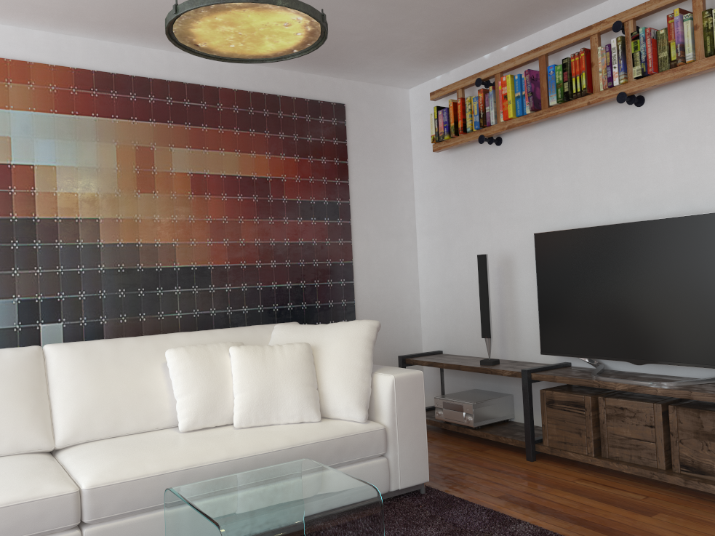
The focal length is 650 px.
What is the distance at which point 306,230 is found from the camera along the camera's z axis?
4397 millimetres

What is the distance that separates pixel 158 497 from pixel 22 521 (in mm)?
446

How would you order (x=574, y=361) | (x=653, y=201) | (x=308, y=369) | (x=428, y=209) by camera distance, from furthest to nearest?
(x=428, y=209), (x=574, y=361), (x=653, y=201), (x=308, y=369)

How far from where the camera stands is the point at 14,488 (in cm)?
218

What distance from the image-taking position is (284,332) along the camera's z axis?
334 centimetres

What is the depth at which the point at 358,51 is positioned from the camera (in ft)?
13.4

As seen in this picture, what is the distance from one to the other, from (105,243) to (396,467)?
2.05 meters

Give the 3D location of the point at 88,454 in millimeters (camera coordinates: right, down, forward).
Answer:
(-1074, 743, 2585)

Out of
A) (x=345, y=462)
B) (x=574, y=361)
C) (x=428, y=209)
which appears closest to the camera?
(x=345, y=462)

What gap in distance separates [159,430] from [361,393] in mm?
927

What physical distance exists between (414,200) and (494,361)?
151 centimetres

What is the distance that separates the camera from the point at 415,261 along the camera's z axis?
492cm

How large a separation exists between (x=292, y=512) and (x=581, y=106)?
263cm

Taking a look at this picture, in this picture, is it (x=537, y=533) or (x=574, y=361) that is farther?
(x=574, y=361)

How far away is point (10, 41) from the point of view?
3461 mm

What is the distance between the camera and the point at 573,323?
11.6 ft

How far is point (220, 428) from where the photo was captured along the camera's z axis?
2.92 meters

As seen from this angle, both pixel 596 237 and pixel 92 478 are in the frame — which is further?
pixel 596 237

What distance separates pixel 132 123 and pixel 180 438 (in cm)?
197

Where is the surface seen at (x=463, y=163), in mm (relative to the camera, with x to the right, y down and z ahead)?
(740, -730, 4486)

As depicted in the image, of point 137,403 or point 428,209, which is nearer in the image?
point 137,403

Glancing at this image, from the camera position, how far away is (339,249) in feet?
14.9

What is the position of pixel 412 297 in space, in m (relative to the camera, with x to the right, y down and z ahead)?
(0.42, 0.23, 4.89)
